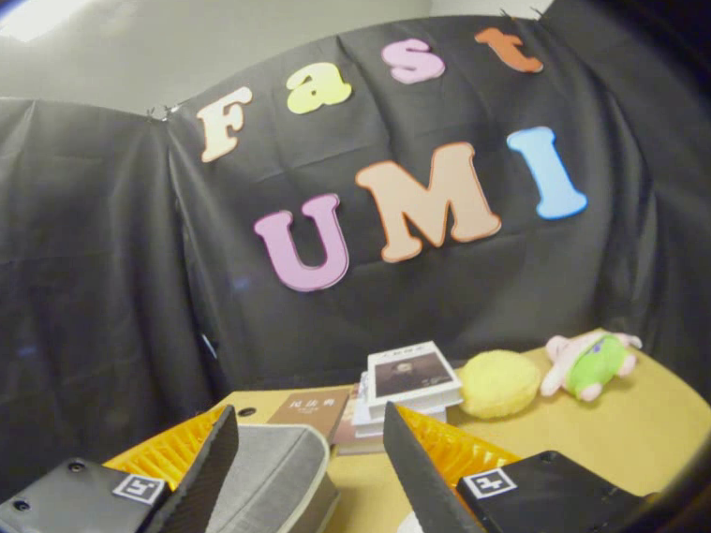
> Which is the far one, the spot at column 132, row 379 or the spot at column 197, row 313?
I think the spot at column 197, row 313.
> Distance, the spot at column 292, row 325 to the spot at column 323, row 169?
Somewhere around 0.61 meters.
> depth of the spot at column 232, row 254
I'd say 1.05 meters.
